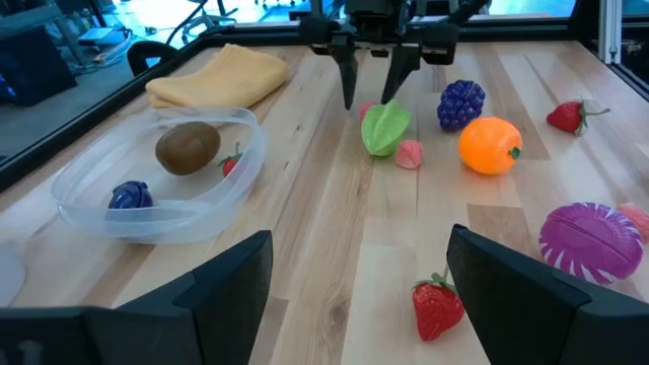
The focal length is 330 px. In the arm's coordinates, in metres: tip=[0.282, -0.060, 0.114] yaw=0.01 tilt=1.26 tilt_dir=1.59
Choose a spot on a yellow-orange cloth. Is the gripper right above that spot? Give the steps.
Yellow-orange cloth: pixel (239, 76)
Going straight down, the gripper lands: below the picture
Offset right in the picture ≈ -0.146 m
Offset up in the picture ≈ 0.413 m
Picture right, in the arm's axes = (cos(yaw), sin(yaw)) = (cos(0.01), sin(0.01)) = (1.000, 0.010)
Picture up, in the arm's axes = (-sin(yaw), cos(yaw)) = (-0.010, 1.000)
Move = offset right * picture right + offset up * picture up = -0.146 * (1.000, 0.010) + 0.413 * (-0.010, 1.000) = (-0.150, 0.412) m
Target = tip + move = (0.282, -0.060) + (-0.150, 0.412) = (0.132, 0.352) m
Distance to move = sqrt((-0.150)^2 + 0.412^2) = 0.438 m
Lined up (within 0.02 m)? 0.438 >= 0.02, so no
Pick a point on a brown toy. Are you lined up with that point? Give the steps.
Brown toy: pixel (188, 146)
Going straight down, the gripper lands: below the picture
Offset right in the picture ≈ -0.150 m
Offset up in the picture ≈ 0.203 m
Picture right, in the arm's axes = (cos(yaw), sin(yaw)) = (cos(0.01), sin(0.01)) = (1.000, 0.010)
Picture up, in the arm's axes = (-sin(yaw), cos(yaw)) = (-0.010, 1.000)
Move = offset right * picture right + offset up * picture up = -0.150 * (1.000, 0.010) + 0.203 * (-0.010, 1.000) = (-0.152, 0.202) m
Target = tip + move = (0.282, -0.060) + (-0.152, 0.202) = (0.130, 0.142) m
Distance to move = sqrt((-0.152)^2 + 0.202^2) = 0.253 m
Lined up (within 0.02 m)? 0.253 >= 0.02, so no
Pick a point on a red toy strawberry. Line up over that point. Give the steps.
Red toy strawberry: pixel (436, 299)
Going straight down, the gripper lands: below the picture
Offset right in the picture ≈ 0.052 m
Offset up in the picture ≈ 0.039 m
Picture right, in the arm's axes = (cos(yaw), sin(yaw)) = (cos(0.01), sin(0.01)) = (1.000, 0.010)
Picture up, in the arm's axes = (-sin(yaw), cos(yaw)) = (-0.010, 1.000)
Move = offset right * picture right + offset up * picture up = 0.052 * (1.000, 0.010) + 0.039 * (-0.010, 1.000) = (0.052, 0.040) m
Target = tip + move = (0.282, -0.060) + (0.052, 0.040) = (0.334, -0.020) m
Distance to move = sqrt(0.052^2 + 0.040^2) = 0.066 m
Lined up before moving (within 0.02 m)? 0.066 >= 0.02, so no
